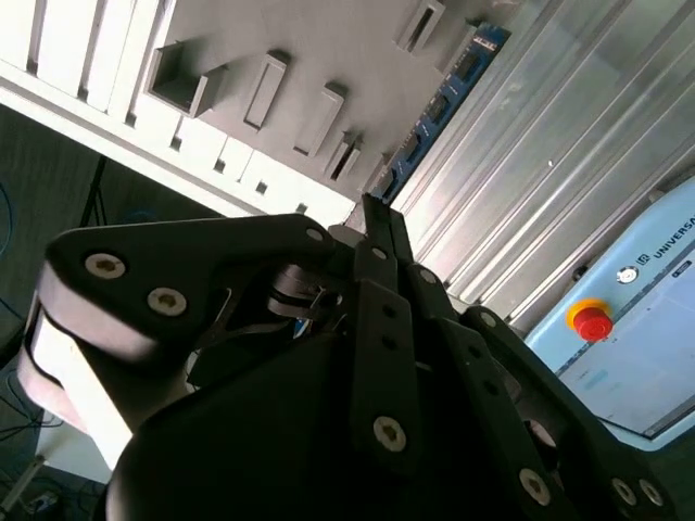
1. Can you tell how much farther the camera is from the surface at (373, 137) than from the surface at (478, 322) (centimetres)? Round it. Just the number.
22
2. Depth-wise, which is further back, the surface at (477, 241) or the surface at (417, 289)?
surface at (477, 241)
3. Estimate how far the surface at (628, 113) lies from the surface at (310, 293) in the physical scene. Answer in centimetres. Round it. Just the number.
33
4. Depth reading at the surface at (90, 354) (centimetres)? Round it. Just the number.
7
